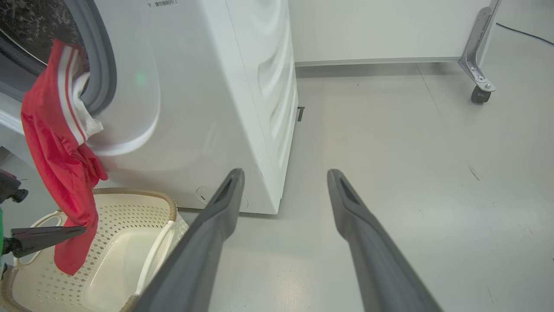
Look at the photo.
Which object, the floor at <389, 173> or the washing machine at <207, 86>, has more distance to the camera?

The floor is deeper.

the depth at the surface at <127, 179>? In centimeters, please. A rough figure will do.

The surface at <127, 179> sits about 46 centimeters away.

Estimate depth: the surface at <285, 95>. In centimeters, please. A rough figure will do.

Roughly 57 centimeters from the viewpoint.

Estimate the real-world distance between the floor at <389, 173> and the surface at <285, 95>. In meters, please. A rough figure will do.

Just about 0.35 meters.

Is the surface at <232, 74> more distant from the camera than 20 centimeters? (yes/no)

yes

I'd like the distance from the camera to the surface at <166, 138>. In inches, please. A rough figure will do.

That's 13 inches.

